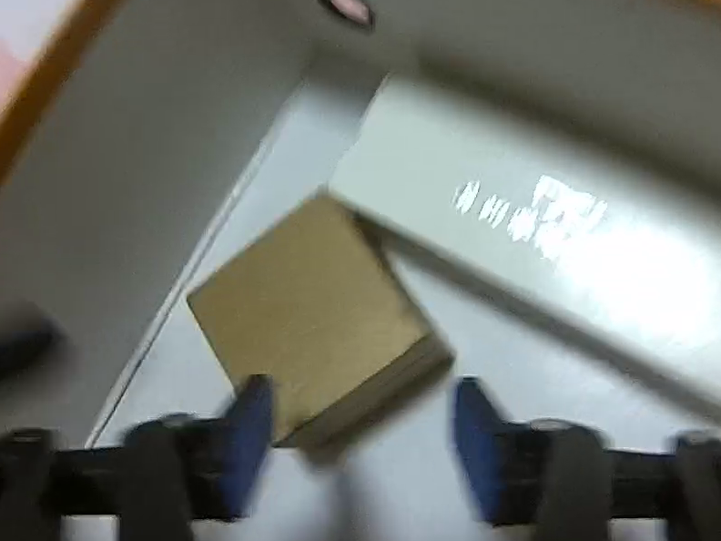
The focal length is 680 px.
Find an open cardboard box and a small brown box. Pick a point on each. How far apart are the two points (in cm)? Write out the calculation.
Open cardboard box: at (122, 45), depth ≈ 18.8 cm
Small brown box: at (313, 319), depth ≈ 19.2 cm
Difference across the image ≈ 9.9 cm
Depth difference = 19.2 − 18.8 = 0.4 cm
Distance = √(difference across the image² + depth difference²) = √(9.9² + 0.4²) = 9.9 cm
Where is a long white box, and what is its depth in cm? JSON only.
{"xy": [586, 237], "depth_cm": 19.5}
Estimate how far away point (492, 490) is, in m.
0.092
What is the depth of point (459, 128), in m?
0.221
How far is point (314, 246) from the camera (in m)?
0.201
